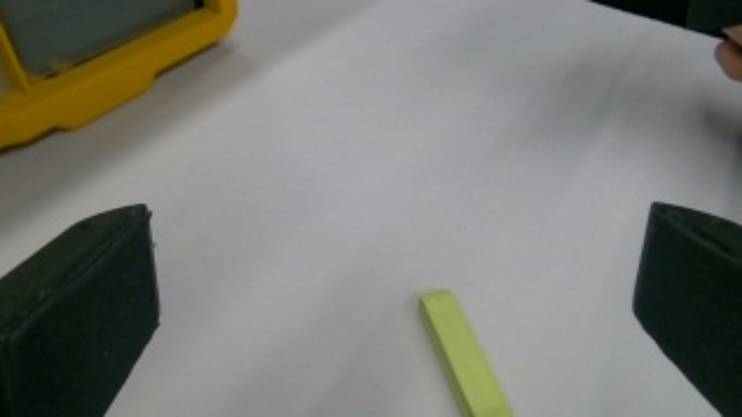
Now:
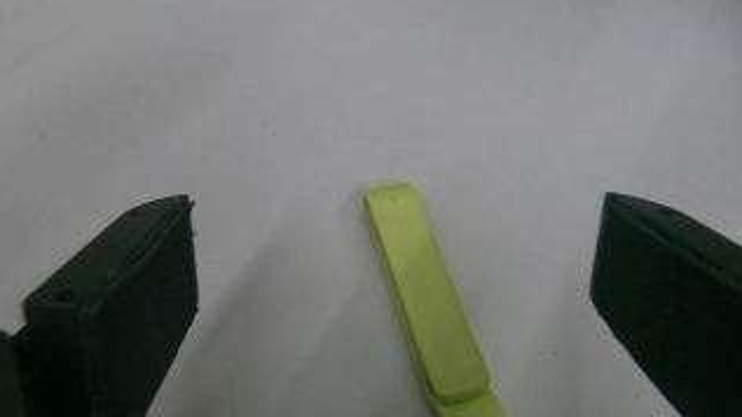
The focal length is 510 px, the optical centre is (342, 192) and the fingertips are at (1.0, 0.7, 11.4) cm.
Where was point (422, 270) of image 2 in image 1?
[462, 344]
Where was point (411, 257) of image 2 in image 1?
[454, 335]
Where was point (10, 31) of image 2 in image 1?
[177, 192]
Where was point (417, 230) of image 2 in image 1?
[457, 319]
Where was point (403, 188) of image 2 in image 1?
[445, 293]
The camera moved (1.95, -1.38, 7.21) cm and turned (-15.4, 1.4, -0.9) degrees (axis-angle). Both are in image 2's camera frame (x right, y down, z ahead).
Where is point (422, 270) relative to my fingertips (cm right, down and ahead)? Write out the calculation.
Same point in image 1: (462, 344)
Lens distortion: small
Without the rotation = (462, 344) rotated by (15.4, -1.4, 0.9) degrees = (443, 204)
Parallax in y = 204 - 270 = -66 px
Pixels from centre = 204 - 192 = 12 px
Depth = (focal length * move down - pixels from centre * move ahead) / parallax = (510 * (-1.38) - 12 * 7.21) / (-66) = (-703.8 - 86.52) / (-66) = -790.32 / (-66) = 12.0 cm
Right of the camera = (x - centre x) * depth / focal length = (422 - 342) * 12.0 / 510 = 1.9 cm
Down from the camera = (y - centre y) * depth / focal length = (270 - 192) * 12.0 / 510 = 1.8 cm
From the fingertips = (right, down, depth) - fingertips = (1.9, 1.8, 12.0) - (1.0, 0.7, 11.4) = (0.9, 1.1, 0.6) cm
Between the fingers? maybe
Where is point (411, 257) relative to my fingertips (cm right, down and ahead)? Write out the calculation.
Same point in image 1: (454, 335)
Lens distortion: small
Without the rotation = (454, 335) rotated by (15.4, -1.4, 0.9) degrees = (436, 196)
Parallax in y = 196 - 257 = -61 px
Pixels from centre = 196 - 192 = 4 px
Depth = (focal length * move down - pixels from centre * move ahead) / parallax = (510 * (-1.38) - 4 * 7.21) / (-61) = (-703.8 - 28.84) / (-61) = -732.64 / (-61) = 12.0 cm
Right of the camera = (x - centre x) * depth / focal length = (411 - 342) * 12.0 / 510 = 1.6 cm
Down from the camera = (y - centre y) * depth / focal length = (257 - 192) * 12.0 / 510 = 1.5 cm
From the fingertips = (right, down, depth) - fingertips = (1.6, 1.5, 12.0) - (1.0, 0.7, 11.4) = (0.6, 0.8, 0.6) cm
Between the fingers? yes
